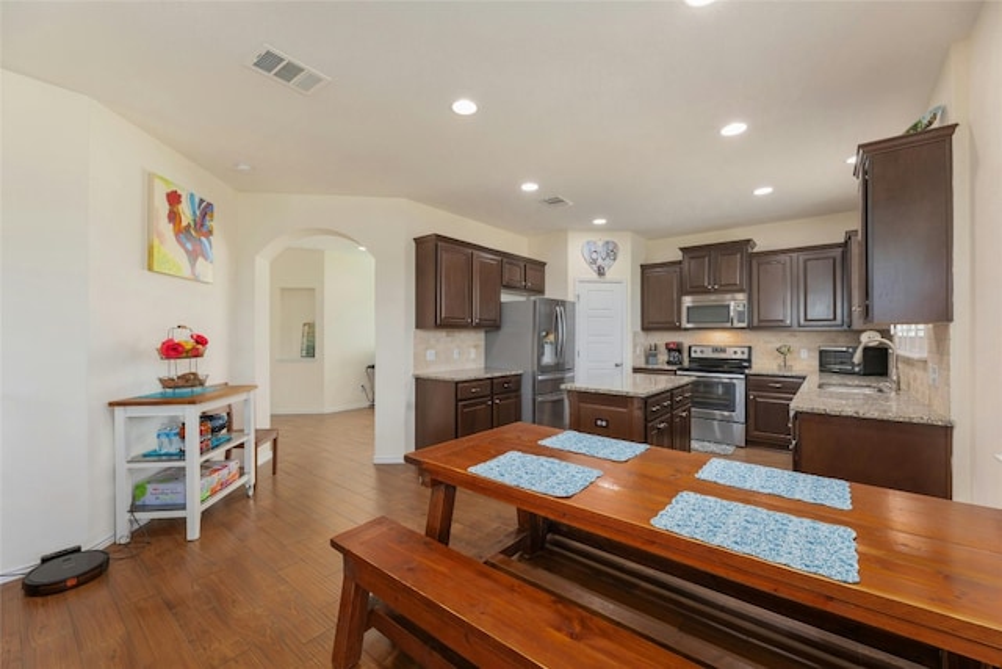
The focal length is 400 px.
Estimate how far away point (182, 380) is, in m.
2.87
